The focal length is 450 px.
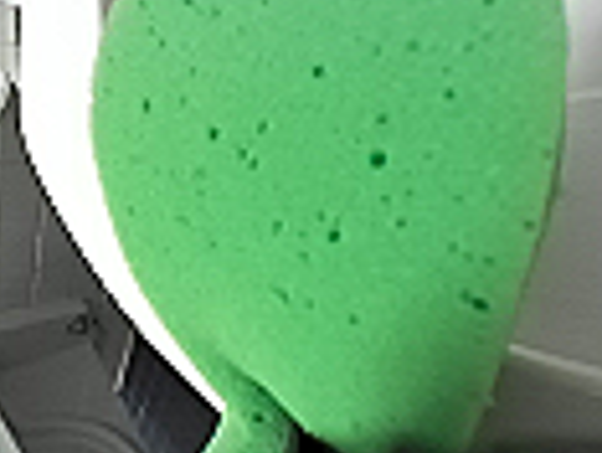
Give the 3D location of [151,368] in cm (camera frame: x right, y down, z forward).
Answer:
(-37.3, 35.4, 109.3)

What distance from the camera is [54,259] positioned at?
0.781 meters

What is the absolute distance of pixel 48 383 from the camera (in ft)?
2.748

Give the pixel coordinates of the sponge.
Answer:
[337, 203]

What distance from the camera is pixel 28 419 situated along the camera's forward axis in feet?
2.517

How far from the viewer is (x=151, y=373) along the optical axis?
1.097 m

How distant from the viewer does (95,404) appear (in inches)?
33.48

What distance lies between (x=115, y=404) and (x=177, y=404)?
0.203 meters

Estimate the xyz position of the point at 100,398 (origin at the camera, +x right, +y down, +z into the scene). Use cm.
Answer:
(-40.0, 34.5, 86.3)

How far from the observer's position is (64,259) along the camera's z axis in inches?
31.52

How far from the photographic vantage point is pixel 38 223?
71.2 cm

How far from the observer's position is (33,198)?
675 mm
